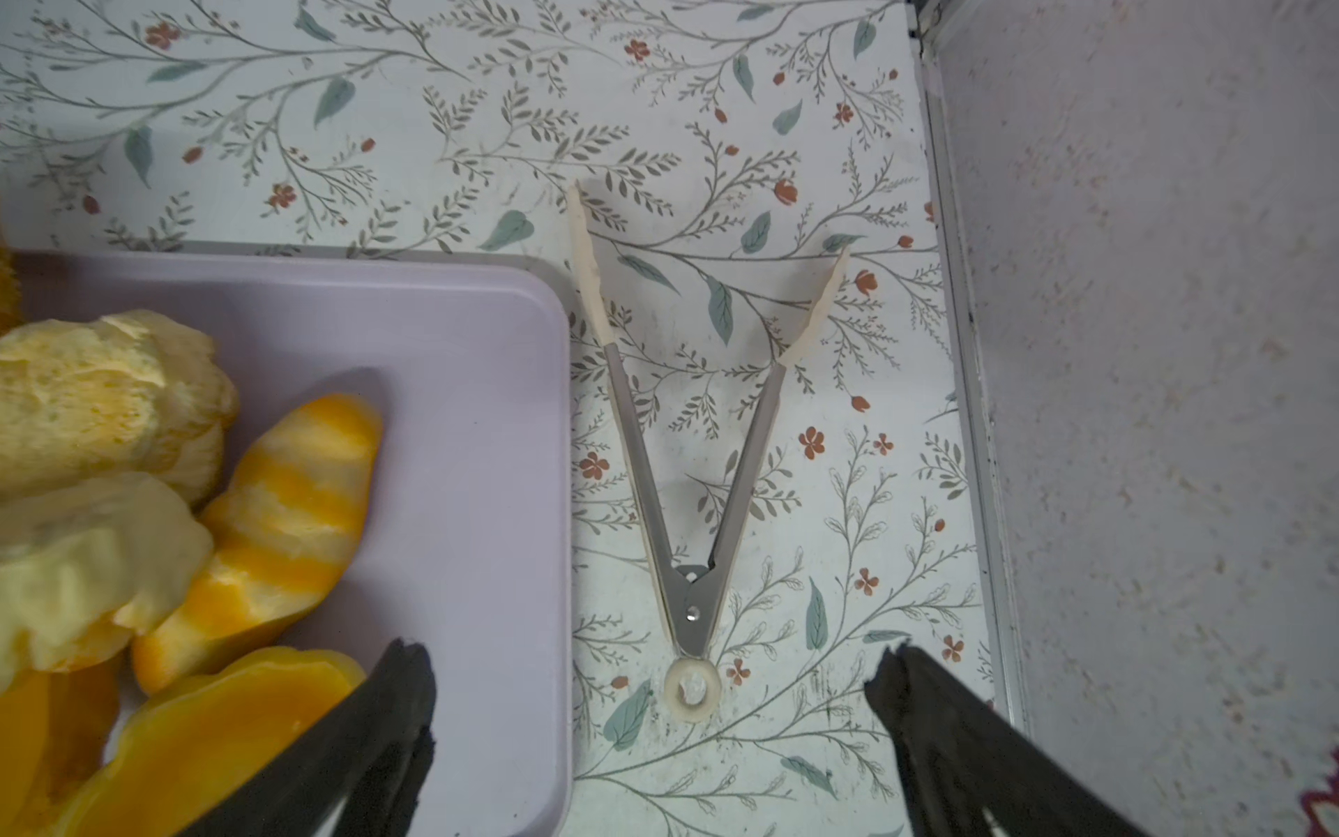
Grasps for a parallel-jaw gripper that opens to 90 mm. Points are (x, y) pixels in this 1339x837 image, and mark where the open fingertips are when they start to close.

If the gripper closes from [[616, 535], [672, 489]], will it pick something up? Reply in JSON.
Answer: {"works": true}

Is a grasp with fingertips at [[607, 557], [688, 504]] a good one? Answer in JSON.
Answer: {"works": true}

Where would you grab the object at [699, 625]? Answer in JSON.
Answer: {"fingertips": [[584, 418], [661, 433]]}

